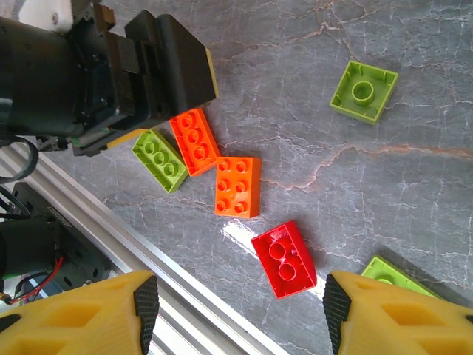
- Trimming the picture strip by strip from its bottom, does the red lego at column 284, row 259 survive longer than the square green lego at column 363, row 90?
- no
- If this photo were mirrored left to right, would the square green lego at column 363, row 90 end up on the left half?
- yes
- If I'm looking into the lens and want the square green lego at column 363, row 90 moved next to the red lego at column 284, row 259, do I move it to my left or right?
- right
- After rotating the image 180 degrees, would the red lego at column 284, row 259 be shown higher than the orange lego at column 238, row 186?
- yes
